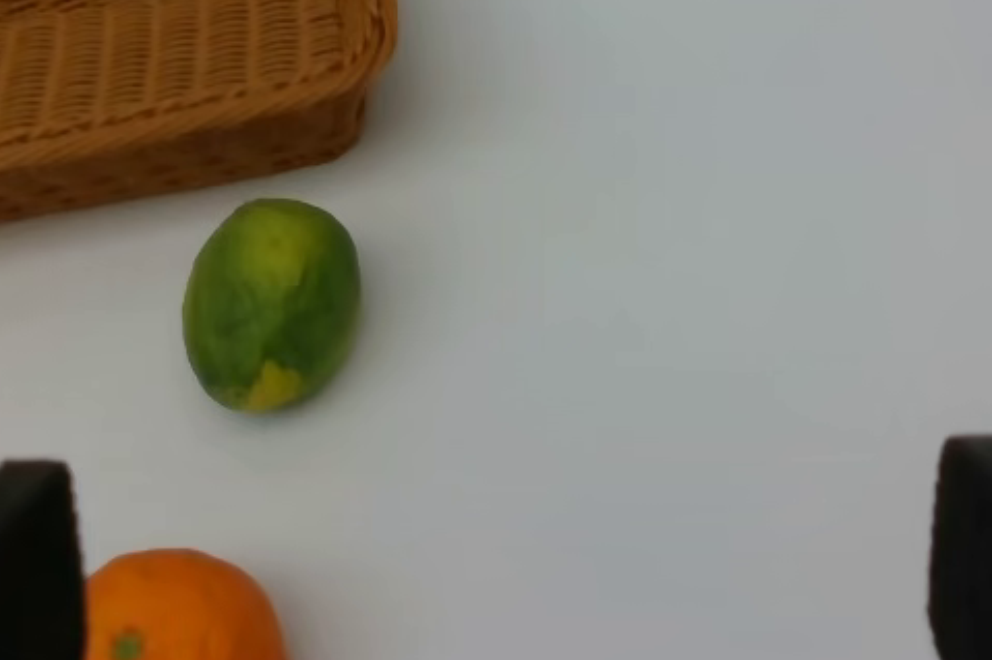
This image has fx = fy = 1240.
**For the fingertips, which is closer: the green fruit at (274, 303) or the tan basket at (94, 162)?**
The green fruit

